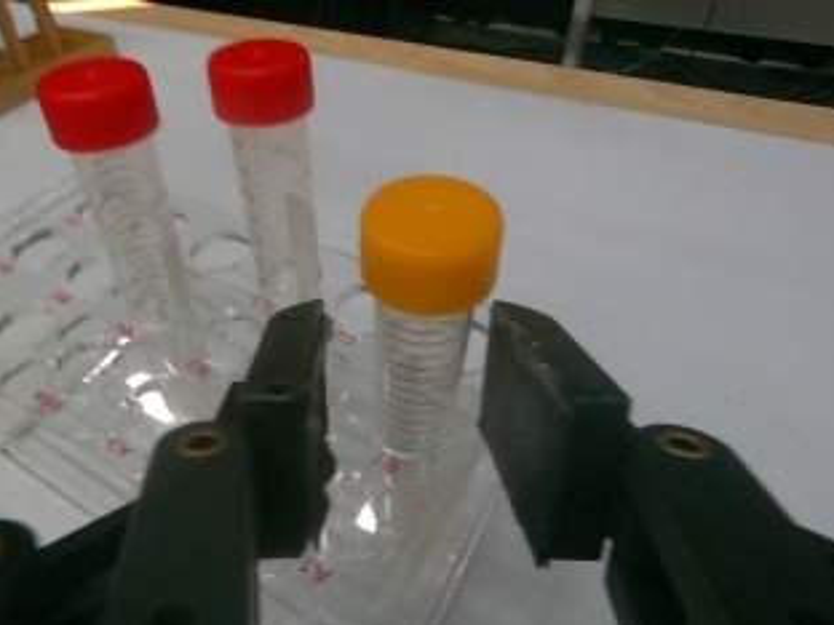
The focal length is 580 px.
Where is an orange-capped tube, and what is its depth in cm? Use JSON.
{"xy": [431, 215], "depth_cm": 8.2}
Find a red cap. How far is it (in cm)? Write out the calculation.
Pixel: (97, 92)
Edges: (45, 121), (149, 87)
Span in pixels = sqrt((149 - 45)^2 + (121 - 87)^2) = 109 px
True span: about 2.0 cm
Distance = focal length * true span / span in pixels = 580 * 2.0 / 109 = 10.6 cm
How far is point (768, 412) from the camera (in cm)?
19.6
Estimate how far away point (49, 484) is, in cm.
19.1
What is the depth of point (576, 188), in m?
0.30
